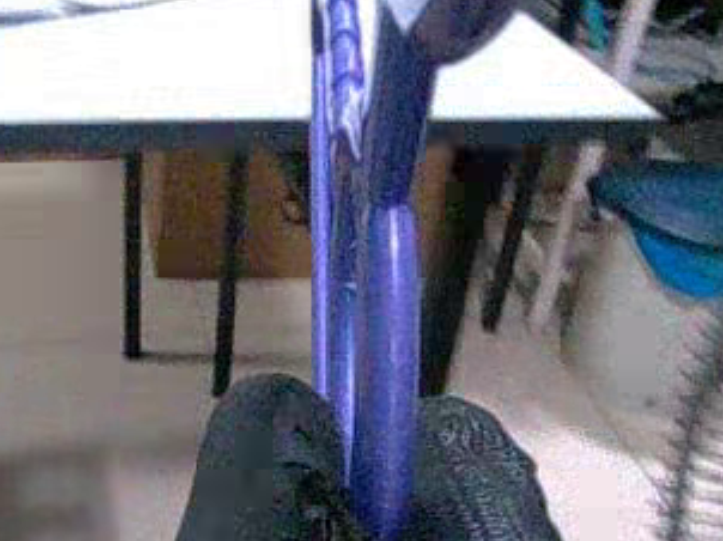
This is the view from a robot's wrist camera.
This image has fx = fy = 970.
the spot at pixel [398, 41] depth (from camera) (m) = 0.062
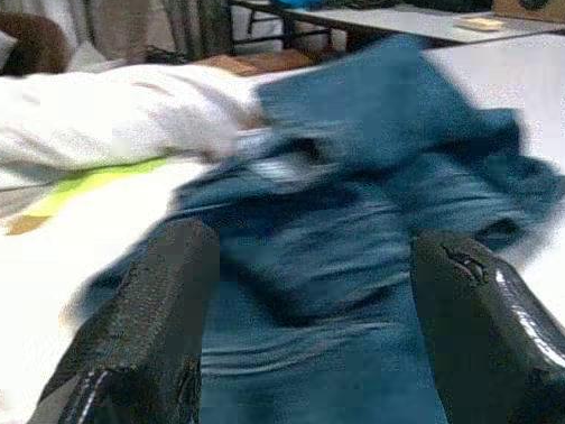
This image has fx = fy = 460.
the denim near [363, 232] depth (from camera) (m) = 0.207
